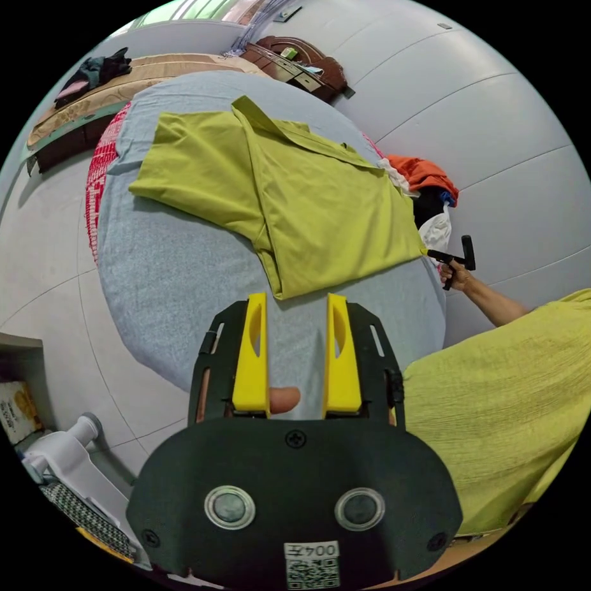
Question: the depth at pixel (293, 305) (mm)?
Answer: 204 mm

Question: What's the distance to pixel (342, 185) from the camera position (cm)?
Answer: 34.6 cm

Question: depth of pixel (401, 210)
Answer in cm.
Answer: 54.1 cm

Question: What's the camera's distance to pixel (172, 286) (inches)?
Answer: 5.4 in

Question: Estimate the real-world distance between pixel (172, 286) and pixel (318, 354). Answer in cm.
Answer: 17.0 cm

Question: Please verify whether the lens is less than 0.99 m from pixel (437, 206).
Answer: yes

